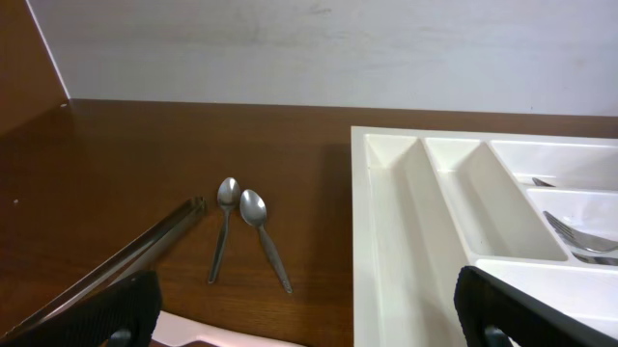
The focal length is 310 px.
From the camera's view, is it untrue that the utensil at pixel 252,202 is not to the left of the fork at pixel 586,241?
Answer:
Yes
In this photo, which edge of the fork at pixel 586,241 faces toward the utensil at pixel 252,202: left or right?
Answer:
Left
